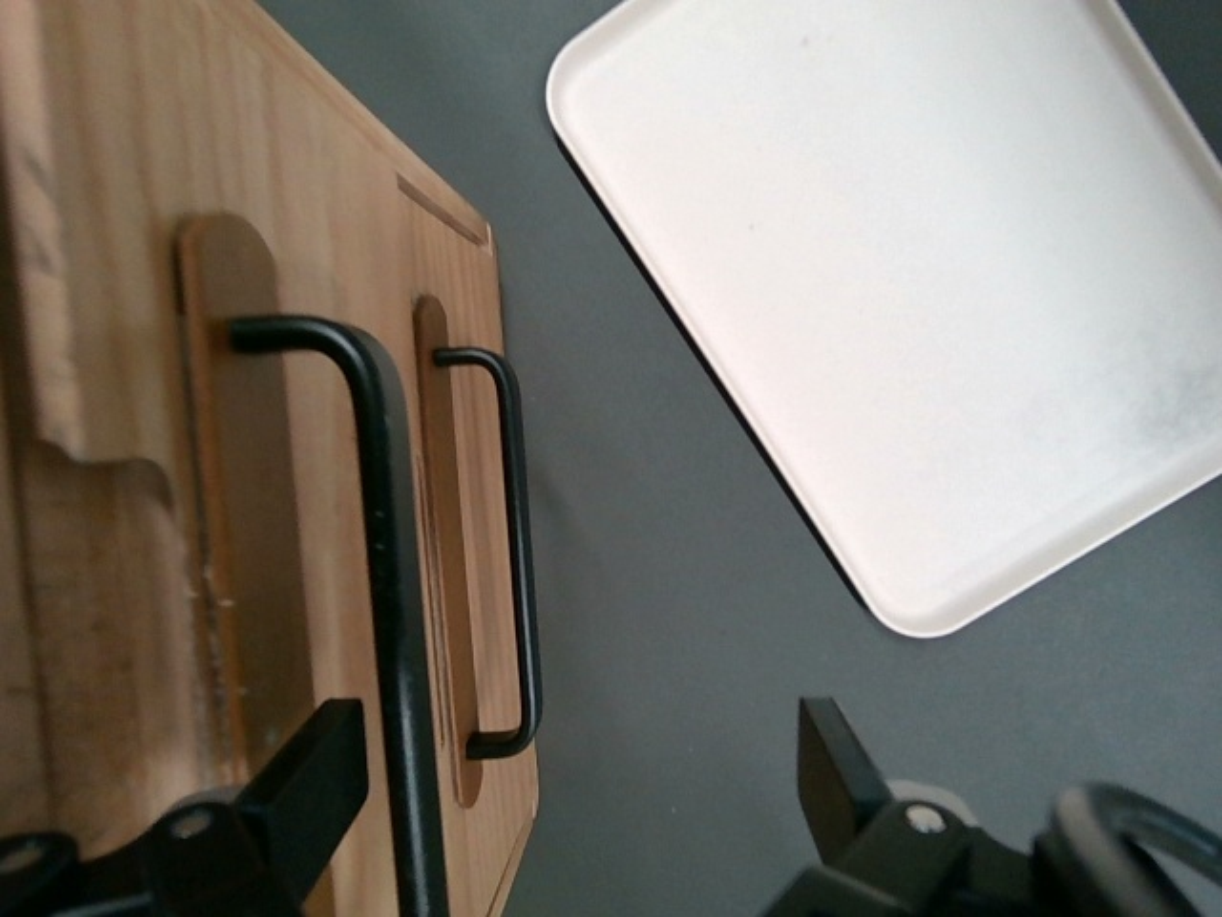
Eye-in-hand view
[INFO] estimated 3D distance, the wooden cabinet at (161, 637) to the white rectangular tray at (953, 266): 395 mm
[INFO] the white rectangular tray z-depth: 394 mm
